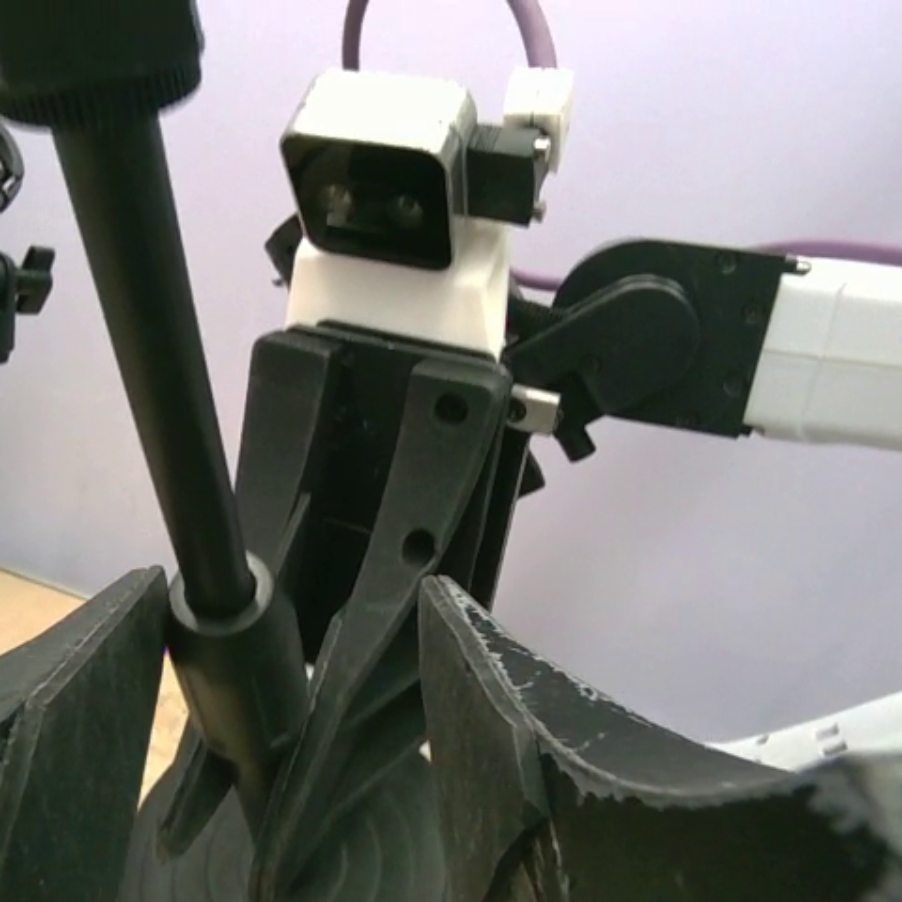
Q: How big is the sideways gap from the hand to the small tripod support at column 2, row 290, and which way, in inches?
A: Left by 4.5 in
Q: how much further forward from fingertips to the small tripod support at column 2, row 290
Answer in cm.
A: 16.2 cm
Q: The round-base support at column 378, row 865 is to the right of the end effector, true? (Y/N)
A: Y
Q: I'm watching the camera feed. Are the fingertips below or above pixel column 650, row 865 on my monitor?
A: Above
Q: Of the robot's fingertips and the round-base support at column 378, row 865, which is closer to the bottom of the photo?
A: The round-base support at column 378, row 865
